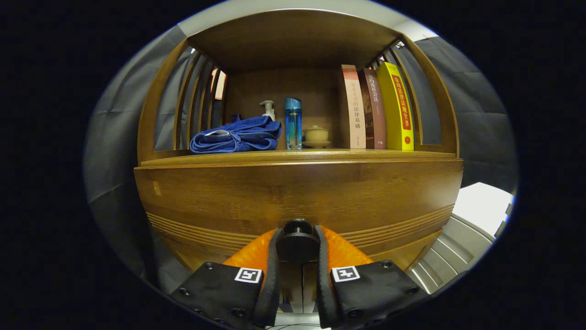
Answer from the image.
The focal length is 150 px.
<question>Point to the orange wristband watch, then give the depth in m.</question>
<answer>No orange wristband watch in view</answer>
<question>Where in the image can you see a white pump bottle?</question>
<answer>(268, 110)</answer>
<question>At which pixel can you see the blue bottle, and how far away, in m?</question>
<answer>(293, 123), 0.45 meters</answer>
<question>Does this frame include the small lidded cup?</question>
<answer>Yes</answer>
